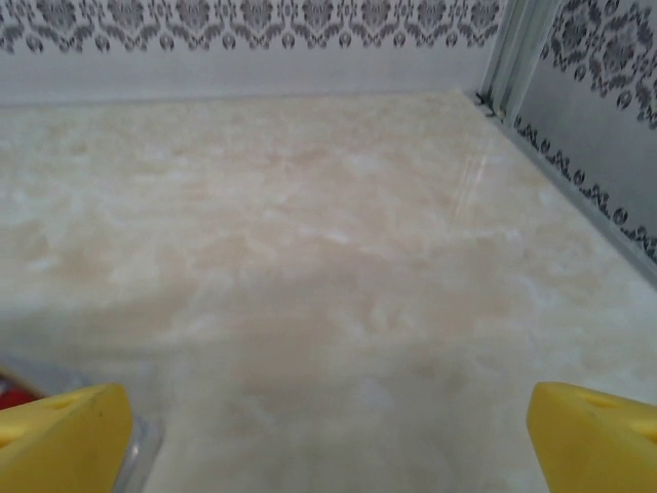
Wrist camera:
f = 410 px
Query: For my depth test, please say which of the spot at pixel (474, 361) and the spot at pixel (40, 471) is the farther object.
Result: the spot at pixel (474, 361)
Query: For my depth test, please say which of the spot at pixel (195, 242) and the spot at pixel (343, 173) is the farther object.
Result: the spot at pixel (343, 173)
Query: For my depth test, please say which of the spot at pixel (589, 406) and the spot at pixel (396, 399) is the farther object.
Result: the spot at pixel (396, 399)
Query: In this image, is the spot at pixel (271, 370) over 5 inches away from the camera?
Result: yep
